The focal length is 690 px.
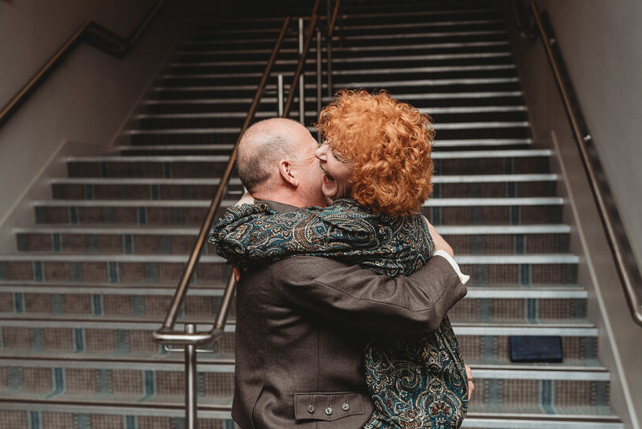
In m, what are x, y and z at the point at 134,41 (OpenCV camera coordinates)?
(-1.53, -1.42, 5.71)

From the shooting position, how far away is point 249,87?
611 cm

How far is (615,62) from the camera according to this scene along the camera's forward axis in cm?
294

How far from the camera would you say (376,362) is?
1149 mm

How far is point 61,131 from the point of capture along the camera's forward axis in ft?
16.0

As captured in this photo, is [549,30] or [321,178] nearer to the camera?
[321,178]

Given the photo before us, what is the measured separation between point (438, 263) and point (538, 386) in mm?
2250

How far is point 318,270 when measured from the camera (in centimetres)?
108

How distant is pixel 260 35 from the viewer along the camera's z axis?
23.4 feet

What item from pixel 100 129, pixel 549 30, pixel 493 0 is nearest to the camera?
pixel 549 30

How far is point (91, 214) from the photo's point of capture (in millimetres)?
4546

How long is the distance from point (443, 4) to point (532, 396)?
212 inches

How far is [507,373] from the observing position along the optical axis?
3.16 metres

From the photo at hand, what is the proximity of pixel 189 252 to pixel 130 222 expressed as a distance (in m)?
0.58

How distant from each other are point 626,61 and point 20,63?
137 inches

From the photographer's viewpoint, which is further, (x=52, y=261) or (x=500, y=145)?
(x=500, y=145)

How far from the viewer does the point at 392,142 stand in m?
1.06

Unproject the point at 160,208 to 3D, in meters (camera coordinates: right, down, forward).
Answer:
(-1.04, -0.04, 4.49)

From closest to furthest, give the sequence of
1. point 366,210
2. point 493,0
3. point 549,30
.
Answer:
point 366,210, point 549,30, point 493,0

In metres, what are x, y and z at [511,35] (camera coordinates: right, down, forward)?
(1.67, -1.56, 6.14)

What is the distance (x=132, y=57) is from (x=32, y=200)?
6.39ft

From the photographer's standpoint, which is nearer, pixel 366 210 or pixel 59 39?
pixel 366 210

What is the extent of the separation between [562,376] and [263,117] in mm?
3284
